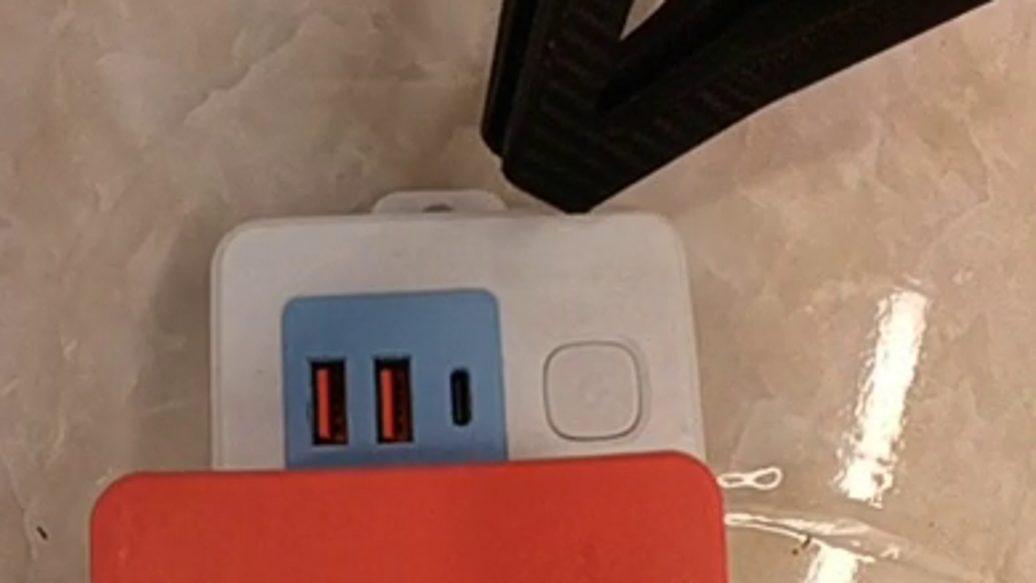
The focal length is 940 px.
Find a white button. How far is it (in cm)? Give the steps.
Location: (592, 376)
Edges: (547, 392), (640, 392)
Apparent span = 640 - 547 = 93 px
True span ≈ 1.5 cm
Distance from the camera = focal length × true span / apparent span = 940 × 1.5 / 93 = 15.2 cm
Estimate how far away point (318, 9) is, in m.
0.196
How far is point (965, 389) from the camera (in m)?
0.173
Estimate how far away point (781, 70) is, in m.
0.127
